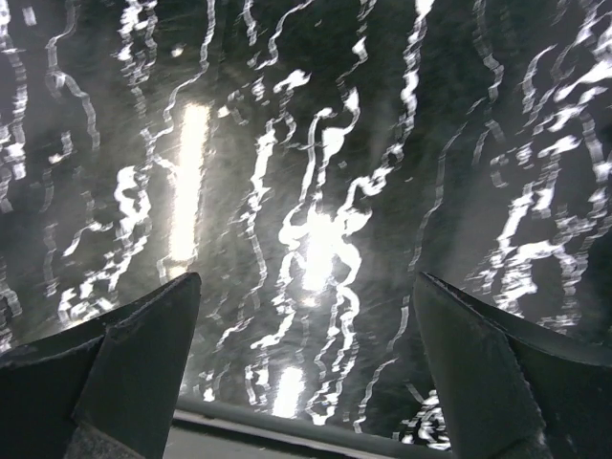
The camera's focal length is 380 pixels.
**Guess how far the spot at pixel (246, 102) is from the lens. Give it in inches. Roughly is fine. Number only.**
10

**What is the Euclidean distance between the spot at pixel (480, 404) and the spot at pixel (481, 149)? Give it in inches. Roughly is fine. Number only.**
8

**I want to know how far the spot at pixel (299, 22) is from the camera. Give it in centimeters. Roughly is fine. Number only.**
24

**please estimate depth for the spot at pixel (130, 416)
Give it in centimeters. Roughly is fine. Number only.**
9

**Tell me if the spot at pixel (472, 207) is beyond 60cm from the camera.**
No

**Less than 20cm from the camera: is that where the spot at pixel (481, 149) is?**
No

